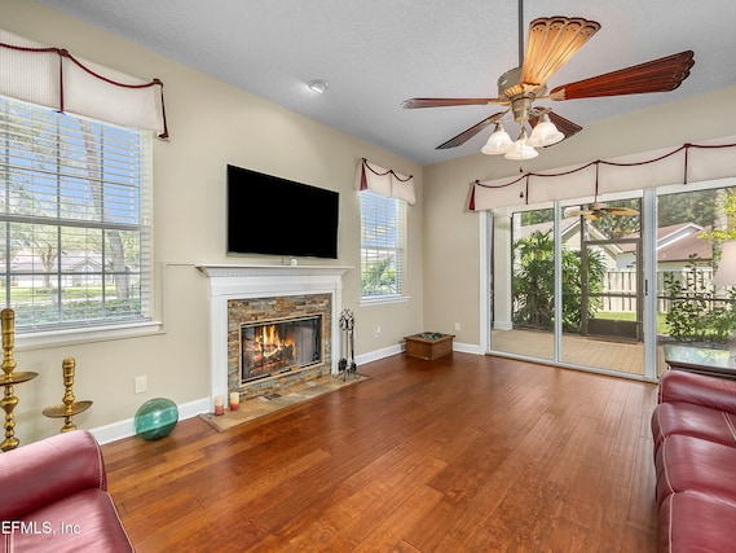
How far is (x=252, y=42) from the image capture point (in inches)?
100

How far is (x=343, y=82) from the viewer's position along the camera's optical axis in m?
3.12

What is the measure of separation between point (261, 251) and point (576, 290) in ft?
12.8

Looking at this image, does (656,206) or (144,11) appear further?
(656,206)

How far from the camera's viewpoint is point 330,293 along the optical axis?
13.3 ft

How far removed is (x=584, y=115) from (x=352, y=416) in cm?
407

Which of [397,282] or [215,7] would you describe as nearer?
[215,7]

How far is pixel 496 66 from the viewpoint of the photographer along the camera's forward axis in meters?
2.93

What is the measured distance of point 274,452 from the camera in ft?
7.49

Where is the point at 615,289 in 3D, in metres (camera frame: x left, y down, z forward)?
(-2.95, 0.15, 4.24)

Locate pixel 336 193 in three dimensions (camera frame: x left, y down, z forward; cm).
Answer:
(39, -101, 413)

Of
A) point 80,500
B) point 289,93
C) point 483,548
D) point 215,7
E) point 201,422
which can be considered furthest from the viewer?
point 289,93

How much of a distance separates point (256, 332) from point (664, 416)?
3.08 metres

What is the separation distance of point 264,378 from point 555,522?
2568 mm

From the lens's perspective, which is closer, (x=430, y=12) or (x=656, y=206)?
(x=430, y=12)

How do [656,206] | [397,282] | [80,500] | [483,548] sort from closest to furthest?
[80,500] < [483,548] < [656,206] < [397,282]

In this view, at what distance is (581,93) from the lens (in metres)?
1.93

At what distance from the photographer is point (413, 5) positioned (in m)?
2.25

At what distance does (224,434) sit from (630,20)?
4.13 meters

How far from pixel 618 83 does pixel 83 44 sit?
336 centimetres

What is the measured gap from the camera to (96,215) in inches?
93.0

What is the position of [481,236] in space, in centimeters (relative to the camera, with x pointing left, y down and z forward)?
(-162, -58, 500)

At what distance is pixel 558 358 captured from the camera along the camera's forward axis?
4.55 metres
